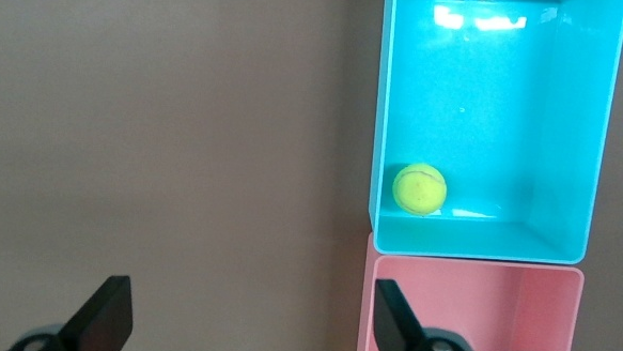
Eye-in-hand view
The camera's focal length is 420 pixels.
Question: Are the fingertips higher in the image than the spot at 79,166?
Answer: no

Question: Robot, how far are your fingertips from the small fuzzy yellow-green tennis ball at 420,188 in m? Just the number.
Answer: 0.383

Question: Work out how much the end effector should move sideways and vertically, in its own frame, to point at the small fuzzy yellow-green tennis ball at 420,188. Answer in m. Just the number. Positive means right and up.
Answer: 0.181, -0.042

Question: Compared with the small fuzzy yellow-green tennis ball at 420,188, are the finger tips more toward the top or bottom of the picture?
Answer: bottom

